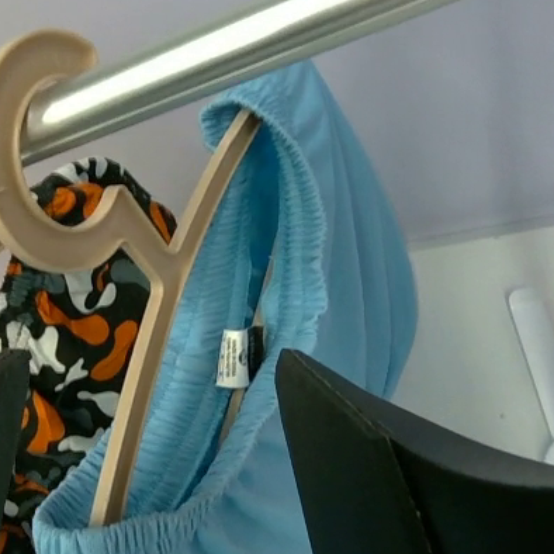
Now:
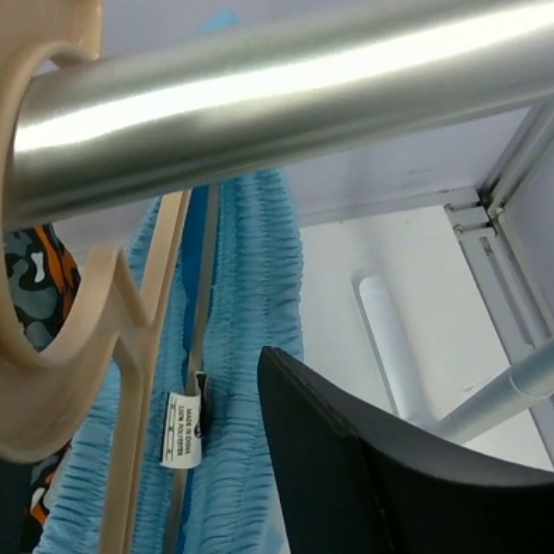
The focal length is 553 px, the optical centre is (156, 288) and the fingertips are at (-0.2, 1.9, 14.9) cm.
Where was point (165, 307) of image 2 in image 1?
[196, 249]
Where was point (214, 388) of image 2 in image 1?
[268, 335]
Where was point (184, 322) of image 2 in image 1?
[250, 287]
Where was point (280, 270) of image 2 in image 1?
[311, 236]
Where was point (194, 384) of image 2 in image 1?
[248, 328]
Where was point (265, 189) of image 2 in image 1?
[297, 173]
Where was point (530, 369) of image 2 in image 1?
out of view
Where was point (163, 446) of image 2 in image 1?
[217, 370]
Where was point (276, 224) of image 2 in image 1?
[308, 200]
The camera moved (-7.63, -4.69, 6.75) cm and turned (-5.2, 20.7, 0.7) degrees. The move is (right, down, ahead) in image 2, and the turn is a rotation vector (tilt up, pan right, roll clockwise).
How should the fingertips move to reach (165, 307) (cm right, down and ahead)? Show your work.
In image 1: (196, 249)
Lens distortion: small
Corrected for the turn = (196, 249) rotated by (5.2, -20.7, -0.7) degrees = (-10, 196)
Shift in x = -10 - 165 = -175 px
Pixels from centre = -10 - 156 = -166 px
Depth = (focal length * move right - pixels from centre * move ahead) / shift = (553 * (-7.63) - (-166) * 6.75) / (-175) = (-4219.39 - (-1120.5)) / (-175) = -3098.89 / (-175) = 17.7 cm
Right of the camera = (x - centre x) * depth / focal length = (165 - 156) * 17.7 / 553 = 0.3 cm
Down from the camera = (y - centre y) * depth / focal length = (307 - 288) * 17.7 / 553 = 0.6 cm
From the fingertips = (right, down, depth) - fingertips = (0.3, 0.6, 17.7) - (-0.2, 1.9, 14.9) = (0.5, -1.3, 2.8) cm
If I closed now, would that point be between the fingertips? no
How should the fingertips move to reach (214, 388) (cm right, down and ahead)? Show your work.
In image 1: (268, 335)
Lens distortion: small
Corrected for the turn = (268, 335) rotated by (5.2, -20.7, -0.7) degrees = (66, 284)
Shift in x = 66 - 214 = -148 px
Pixels from centre = 66 - 156 = -90 px
Depth = (focal length * move right - pixels from centre * move ahead) / shift = (553 * (-7.63) - (-90) * 6.75) / (-148) = (-4219.39 - (-607.5)) / (-148) = -3611.89 / (-148) = 24.4 cm
Right of the camera = (x - centre x) * depth / focal length = (214 - 156) * 24.4 / 553 = 2.6 cm
Down from the camera = (y - centre y) * depth / focal length = (388 - 288) * 24.4 / 553 = 4.4 cm
From the fingertips = (right, down, depth) - fingertips = (2.6, 4.4, 24.4) - (-0.2, 1.9, 14.9) = (2.8, 2.5, 9.5) cm
If I closed now, would that point be between the fingertips? no
